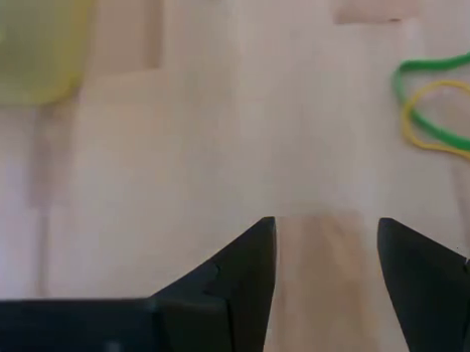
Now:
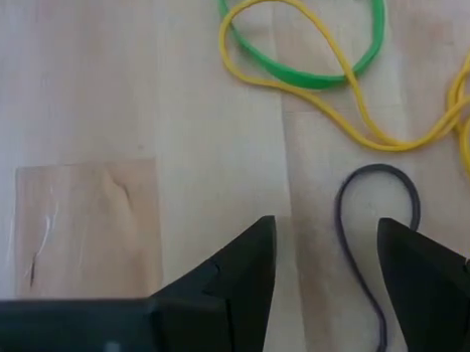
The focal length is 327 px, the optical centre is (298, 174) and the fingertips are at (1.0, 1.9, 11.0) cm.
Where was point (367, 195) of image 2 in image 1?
out of view
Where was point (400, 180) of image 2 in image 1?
out of view
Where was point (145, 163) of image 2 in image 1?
[353, 214]
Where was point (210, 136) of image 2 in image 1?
[398, 191]
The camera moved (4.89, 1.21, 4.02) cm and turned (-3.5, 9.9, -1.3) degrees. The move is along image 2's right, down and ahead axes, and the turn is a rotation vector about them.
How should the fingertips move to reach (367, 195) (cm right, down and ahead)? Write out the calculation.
Match in image 1: out of view, so can't triangulate
Depth ≈ 11.6 cm
Right of the camera = (x - centre x) · depth / focal length = (367 - 298) · 11.6 / 327 = 2.4 cm
Down from the camera = (y - centre y) · depth / focal length = (195 - 174) · 11.6 / 327 = 0.7 cm
From the fingertips = (right, down, depth) - fingertips = (2.4, 0.7, 11.6) - (1.0, 1.9, 11.0) = (1.4, -1.2, 0.6) cm
Between the fingers? maybe
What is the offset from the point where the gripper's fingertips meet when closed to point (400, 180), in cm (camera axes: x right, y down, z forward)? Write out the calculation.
Match in image 1: out of view, so can't triangulate
Depth ≈ 11.8 cm
Right of the camera = (x - centre x) · depth / focal length = (400 - 298) · 11.8 / 327 = 3.7 cm
Down from the camera = (y - centre y) · depth / focal length = (180 - 174) · 11.8 / 327 = 0.2 cm
From the fingertips = (right, down, depth) - fingertips = (3.7, 0.2, 11.8) - (1.0, 1.9, 11.0) = (2.7, -1.7, 0.8) cm
Between the fingers? maybe
